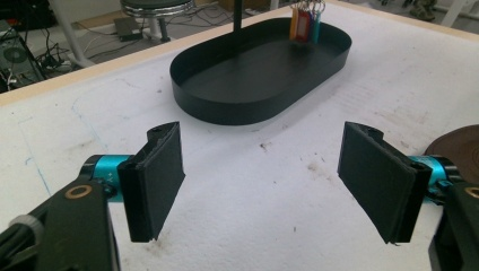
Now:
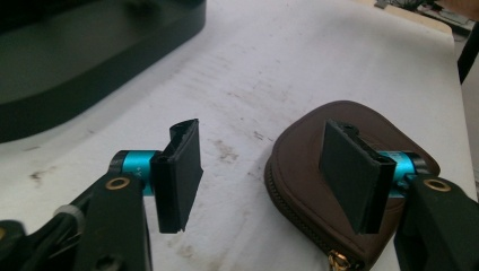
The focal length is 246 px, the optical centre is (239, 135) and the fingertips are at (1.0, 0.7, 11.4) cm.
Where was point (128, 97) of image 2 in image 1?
[303, 107]
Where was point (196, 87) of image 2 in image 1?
[349, 106]
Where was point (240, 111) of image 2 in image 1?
[386, 126]
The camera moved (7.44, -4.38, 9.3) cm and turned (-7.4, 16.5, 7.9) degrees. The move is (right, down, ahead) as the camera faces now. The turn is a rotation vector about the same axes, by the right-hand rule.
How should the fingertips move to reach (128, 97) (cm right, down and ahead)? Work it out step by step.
Match in image 1: (303, 107)
Lens distortion: small
With the camera's turn undone = (303, 107) rotated by (7.4, -16.5, -7.9) degrees = (225, 72)
Disparity in x = 225 − 128 = 97 px
Pixels from centre = 225 − 239 = -14 px
Depth = (focal length × move right − pixels from centre × move ahead) ÷ disparity = (246 × 7.44 − (-14) × 9.3) ÷ 97 = (1830.24 − (-130.2)) ÷ 97 = 1960.44 ÷ 97 = 20.2 cm
Right of the camera = (x − centre x) × depth ÷ focal length = (128 − 239) × 20.2 ÷ 246 = -9.1 cm
Down from the camera = (y − centre y) × depth ÷ focal length = (97 − 135) × 20.2 ÷ 246 = -3.1 cm
Offset = (right, down, depth) − fingertips = (-9.1, -3.1, 20.2) − (1.0, 0.7, 11.4) = (-10.1, -3.8, 8.8) cm
Between the fingers? no
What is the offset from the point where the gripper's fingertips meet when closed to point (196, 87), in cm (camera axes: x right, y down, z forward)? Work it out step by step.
Match in image 1: (349, 106)
Lens distortion: small
With the camera's turn undone = (349, 106) rotated by (7.4, -16.5, -7.9) degrees = (267, 67)
Disparity in x = 267 − 196 = 71 px
Pixels from centre = 267 − 239 = 28 px
Depth = (focal length × move right − pixels from centre × move ahead) ÷ disparity = (246 × 7.44 − 28 × 9.3) ÷ 71 = (1830.24 − 260.4) ÷ 71 = 1569.84 ÷ 71 = 22.1 cm
Right of the camera = (x − centre x) × depth ÷ focal length = (196 − 239) × 22.1 ÷ 246 = -3.9 cm
Down from the camera = (y − centre y) × depth ÷ focal length = (87 − 135) × 22.1 ÷ 246 = -4.3 cm
Offset = (right, down, depth) − fingertips = (-3.9, -4.3, 22.1) − (1.0, 0.7, 11.4) = (-4.9, -5.0, 10.7) cm
Between the fingers? no
